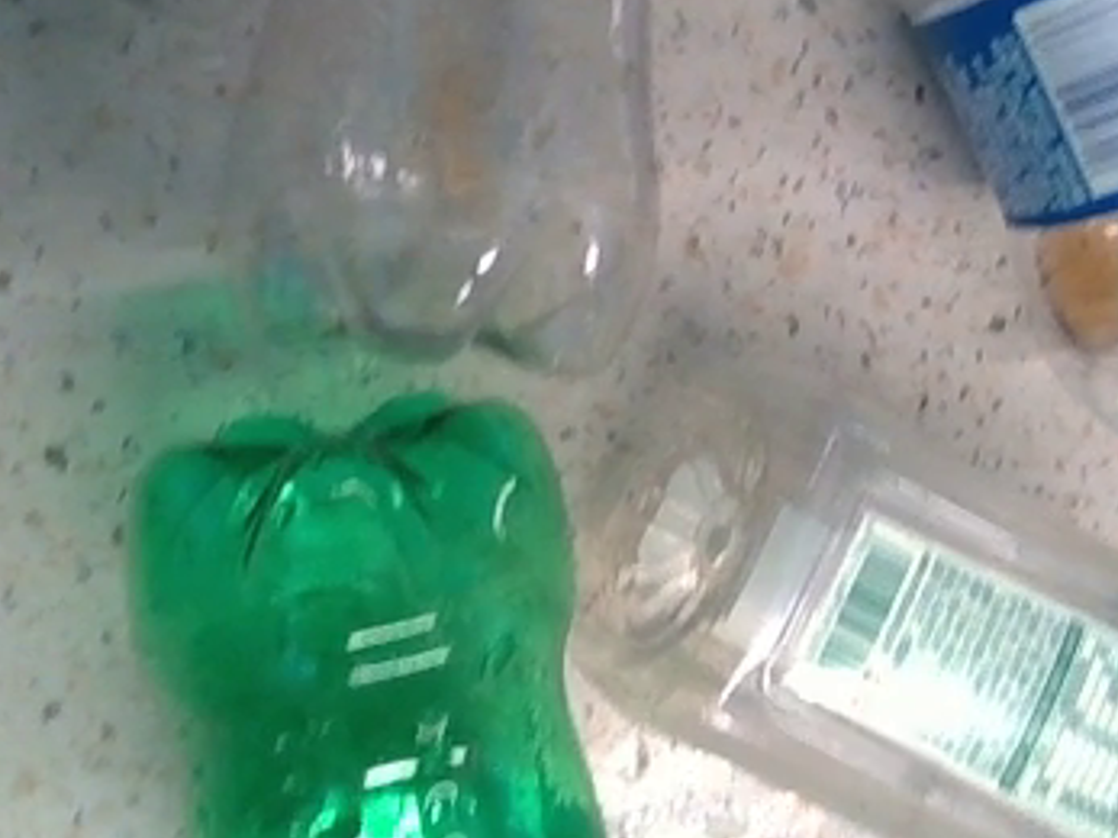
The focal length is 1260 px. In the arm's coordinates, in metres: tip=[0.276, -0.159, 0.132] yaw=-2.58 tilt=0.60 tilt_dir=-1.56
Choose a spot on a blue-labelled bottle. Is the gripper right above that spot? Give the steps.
Blue-labelled bottle: pixel (1109, 53)
Going straight down, the gripper lands at: (366, 593)
Offset right in the image ≈ 0.115 m
Offset up in the image ≈ 0.076 m
Image right, in the arm's axes = (cos(yaw), sin(yaw)) = (cos(-2.58), sin(-2.58)) = (-0.846, -0.533)
Image up, in the arm's axes = (-sin(yaw), cos(yaw)) = (0.533, -0.846)
Move = offset right × image right + offset up × image up = 0.115 × (-0.846, -0.533) + 0.076 × (0.533, -0.846) = (-0.057, -0.126) m
Target = tip + move = (0.276, -0.159) + (-0.057, -0.126) = (0.219, -0.285) m
Distance to move = √((-0.057)² + (-0.126)²) = 0.138 m
Lined up (within 0.02 m)? 0.138 ≥ 0.02, so no
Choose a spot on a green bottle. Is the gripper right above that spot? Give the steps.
Green bottle: pixel (385, 762)
Going straight down, the gripper lands at: (366, 593)
Offset right in the image ≈ 0.002 m
Offset up in the image ≈ -0.021 m
Image right, in the arm's axes = (cos(yaw), sin(yaw)) = (cos(-2.58), sin(-2.58)) = (-0.846, -0.533)
Image up, in the arm's axes = (-sin(yaw), cos(yaw)) = (0.533, -0.846)
Move = offset right × image right + offset up × image up = 0.002 × (-0.846, -0.533) + (-0.021) × (0.533, -0.846) = (-0.013, 0.017) m
Target = tip + move = (0.276, -0.159) + (-0.013, 0.017) = (0.263, -0.142) m
Distance to move = √((-0.013)² + 0.017²) = 0.021 m
Lined up (within 0.02 m)? 0.021 ≥ 0.02, so no
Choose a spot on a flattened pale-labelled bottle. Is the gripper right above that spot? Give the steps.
Flattened pale-labelled bottle: pixel (948, 665)
Going straight down, the gripper lands at: (366, 593)
Offset right in the image ≈ 0.082 m
Offset up in the image ≈ -0.015 m
Image right, in the arm's axes = (cos(yaw), sin(yaw)) = (cos(-2.58), sin(-2.58)) = (-0.846, -0.533)
Image up, in the arm's axes = (-sin(yaw), cos(yaw)) = (0.533, -0.846)
Move = offset right × image right + offset up × image up = 0.082 × (-0.846, -0.533) + (-0.015) × (0.533, -0.846) = (-0.077, -0.031) m
Target = tip + move = (0.276, -0.159) + (-0.077, -0.031) = (0.199, -0.190) m
Distance to move = √((-0.077)² + (-0.031)²) = 0.083 m
Lined up (within 0.02 m)? 0.083 ≥ 0.02, so no
